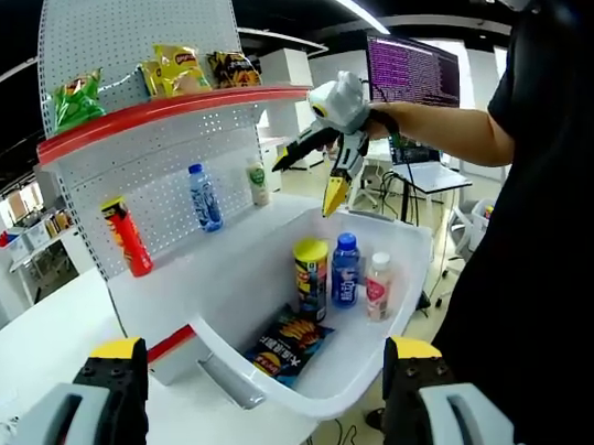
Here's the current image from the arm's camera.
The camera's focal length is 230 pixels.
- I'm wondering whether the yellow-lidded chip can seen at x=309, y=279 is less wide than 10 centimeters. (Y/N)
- Y
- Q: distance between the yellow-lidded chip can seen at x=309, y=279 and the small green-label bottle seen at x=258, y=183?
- ~43.1 centimeters
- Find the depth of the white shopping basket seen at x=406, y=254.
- Roughly 42.5 centimeters.
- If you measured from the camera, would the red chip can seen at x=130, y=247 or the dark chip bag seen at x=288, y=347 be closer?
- The dark chip bag, by the look of it.
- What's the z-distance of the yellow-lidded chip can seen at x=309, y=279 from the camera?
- Approximately 45.5 centimeters.
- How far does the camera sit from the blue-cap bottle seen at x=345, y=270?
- Around 47.6 centimeters.
